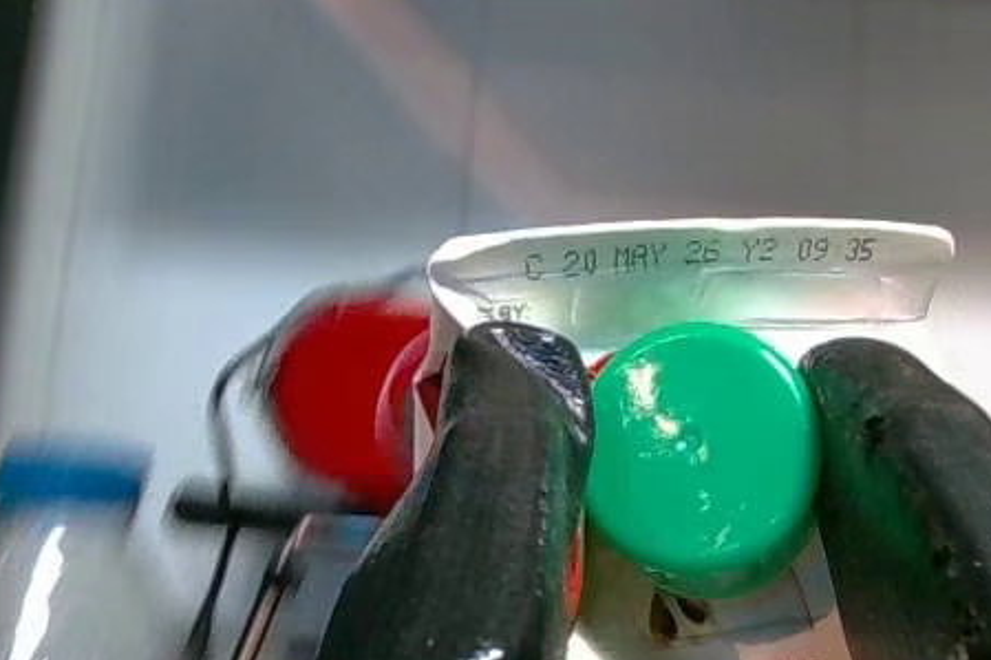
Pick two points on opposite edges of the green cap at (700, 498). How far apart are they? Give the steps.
True size ~ 2.8 cm
Edge pixels: (694, 596), (711, 323)
Apparent size = sqrt((711 - 694)**2 + (596 - 323)**2) = 274 px
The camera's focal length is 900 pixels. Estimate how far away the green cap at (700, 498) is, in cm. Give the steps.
Distance = focal length * true size / apparent size = 900 * 2.8 / 274 = 9.2 cm
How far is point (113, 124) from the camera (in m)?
0.64
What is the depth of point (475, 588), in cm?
5.8
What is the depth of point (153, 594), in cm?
21.5
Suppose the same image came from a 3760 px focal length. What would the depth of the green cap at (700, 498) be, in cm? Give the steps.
Distance = focal length * true size / apparent size = 3760 * 2.8 / 274 = 38.4 cm
